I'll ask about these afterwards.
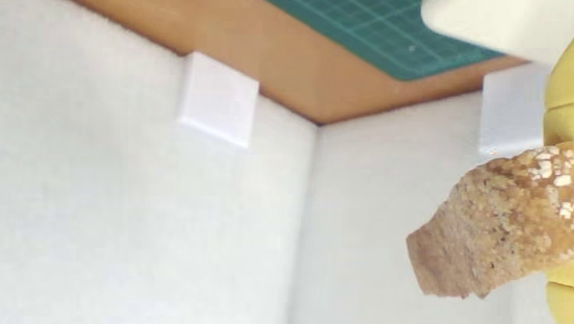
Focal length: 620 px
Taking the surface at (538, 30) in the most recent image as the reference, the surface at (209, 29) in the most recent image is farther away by 18.3 cm.
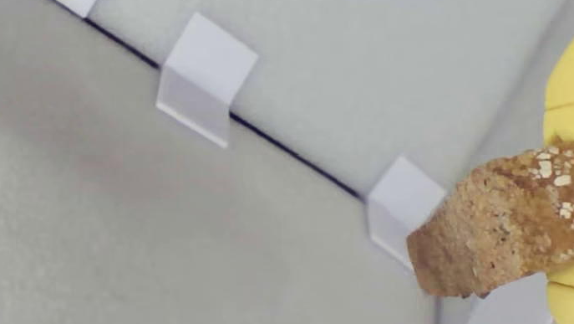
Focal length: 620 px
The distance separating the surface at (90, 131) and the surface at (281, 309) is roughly 17.5 cm.
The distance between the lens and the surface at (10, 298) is 31.7 cm.
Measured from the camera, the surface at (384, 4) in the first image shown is 43.7 cm away.
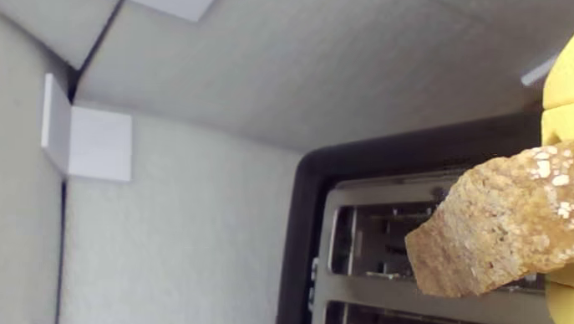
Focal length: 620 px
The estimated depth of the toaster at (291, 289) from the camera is 52.4 cm.
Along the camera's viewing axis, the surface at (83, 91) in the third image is 59.8 cm out.
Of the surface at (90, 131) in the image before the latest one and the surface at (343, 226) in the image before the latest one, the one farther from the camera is the surface at (343, 226) in the image before the latest one.
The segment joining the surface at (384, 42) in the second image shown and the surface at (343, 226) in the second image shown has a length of 14.7 cm.
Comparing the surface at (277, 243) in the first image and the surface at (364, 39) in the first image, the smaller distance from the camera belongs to the surface at (364, 39) in the first image.
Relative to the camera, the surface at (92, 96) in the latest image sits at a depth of 60.8 cm.
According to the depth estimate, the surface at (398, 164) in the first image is 56.2 cm from the camera.
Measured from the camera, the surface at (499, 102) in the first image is 49.2 cm away.
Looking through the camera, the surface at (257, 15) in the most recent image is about 54.4 cm away.
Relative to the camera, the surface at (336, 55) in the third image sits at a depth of 59.8 cm.
